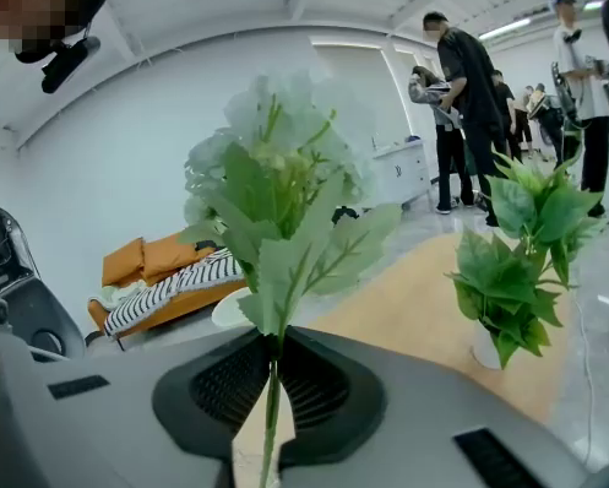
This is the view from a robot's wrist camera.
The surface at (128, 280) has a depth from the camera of 4 feet.
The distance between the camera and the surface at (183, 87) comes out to 4 feet.
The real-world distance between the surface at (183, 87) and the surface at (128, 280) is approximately 7 feet.
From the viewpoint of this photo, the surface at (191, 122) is 5 feet away.
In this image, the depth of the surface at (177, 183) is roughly 5 feet.
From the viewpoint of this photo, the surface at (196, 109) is 5 feet away.
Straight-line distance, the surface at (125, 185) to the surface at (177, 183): 2 feet.
